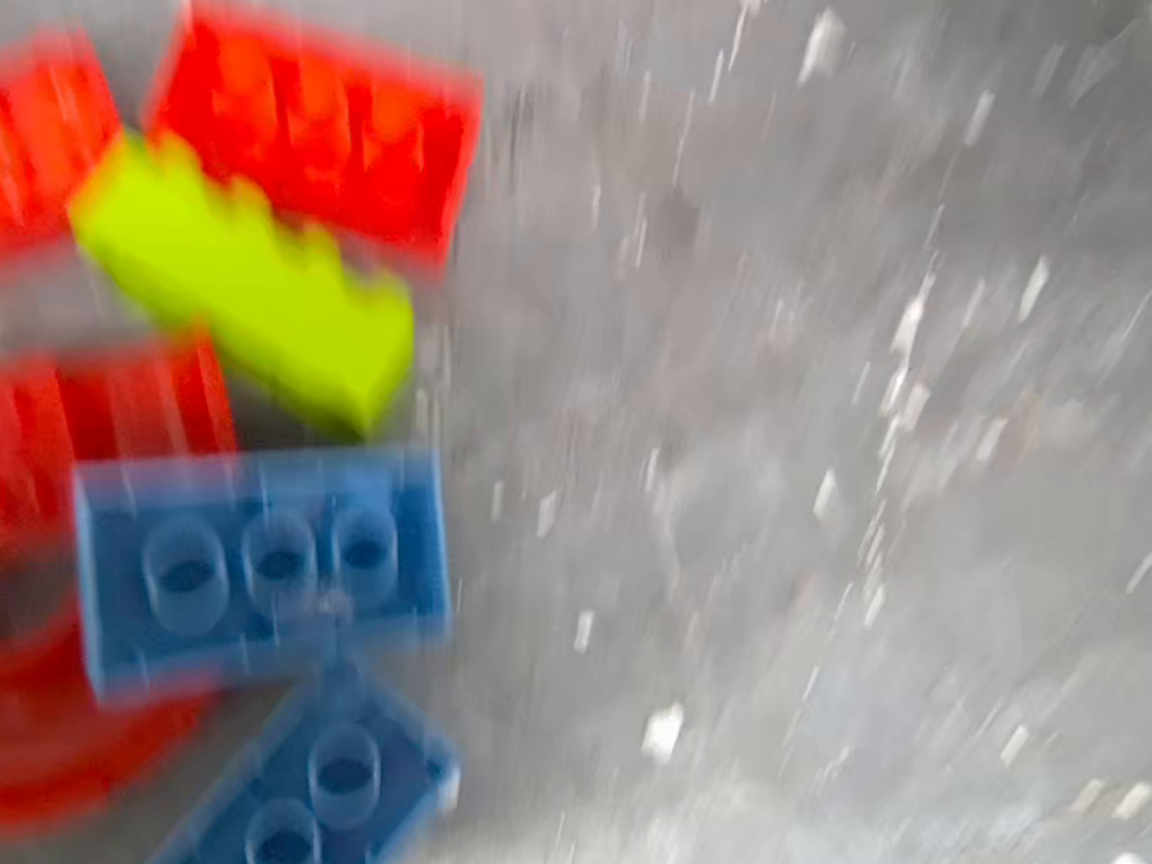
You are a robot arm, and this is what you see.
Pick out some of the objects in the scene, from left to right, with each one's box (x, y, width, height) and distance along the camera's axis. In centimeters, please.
1. lime green toy brick: [68, 132, 347, 303], 16.2 cm
2. blue toy brick: [76, 448, 375, 252], 15.2 cm

